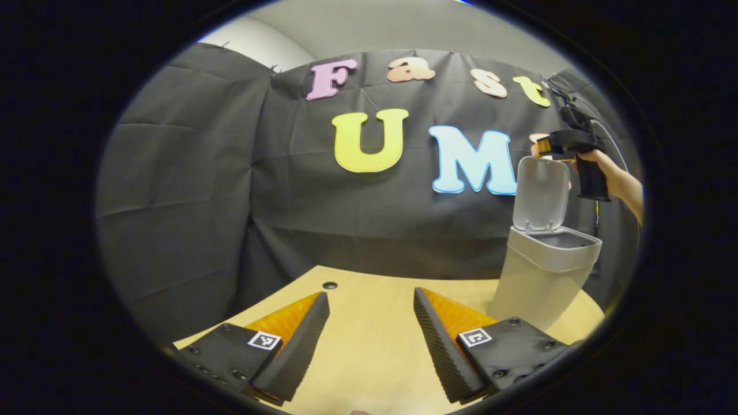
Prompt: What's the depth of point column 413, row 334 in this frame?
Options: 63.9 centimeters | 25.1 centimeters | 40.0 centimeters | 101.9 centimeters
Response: 40.0 centimeters

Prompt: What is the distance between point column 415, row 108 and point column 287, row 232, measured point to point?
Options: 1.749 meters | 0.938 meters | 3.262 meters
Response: 0.938 meters

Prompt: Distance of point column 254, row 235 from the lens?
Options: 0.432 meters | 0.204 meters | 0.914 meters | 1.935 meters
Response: 0.914 meters

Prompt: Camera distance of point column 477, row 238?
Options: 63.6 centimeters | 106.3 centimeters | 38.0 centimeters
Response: 63.6 centimeters

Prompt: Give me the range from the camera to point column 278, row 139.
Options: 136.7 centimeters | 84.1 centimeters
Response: 84.1 centimeters

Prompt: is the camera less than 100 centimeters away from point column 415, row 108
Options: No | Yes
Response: Yes

